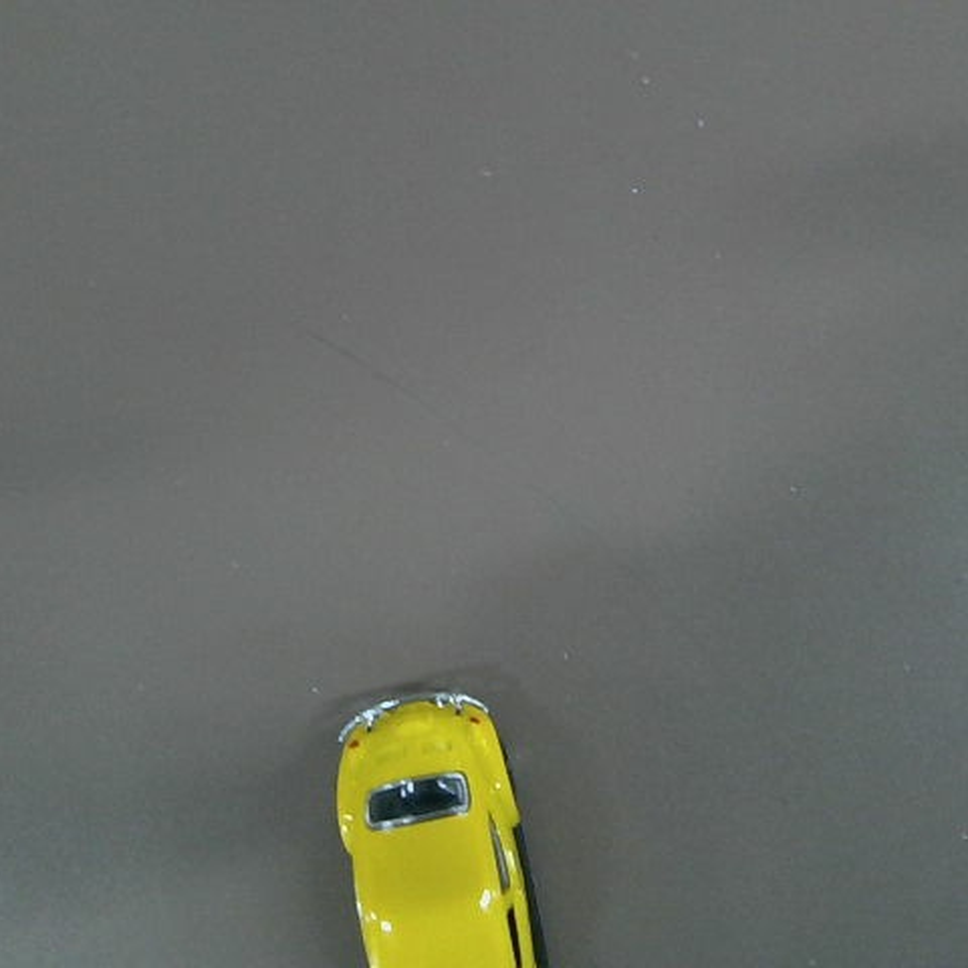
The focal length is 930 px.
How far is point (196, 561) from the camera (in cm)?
27.6
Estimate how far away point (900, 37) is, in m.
0.286
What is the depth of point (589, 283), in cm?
28.0
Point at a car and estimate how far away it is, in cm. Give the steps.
Pixel: (430, 821)
Endpoints: (349, 854), (518, 823)
Size in the image = √((518 − 349)² + (854 − 823)²) = 172 px
Physical size ≈ 4.4 cm
Distance = focal length × physical size ÷ size in the image = 930 × 4.4 ÷ 172 = 23.8 cm
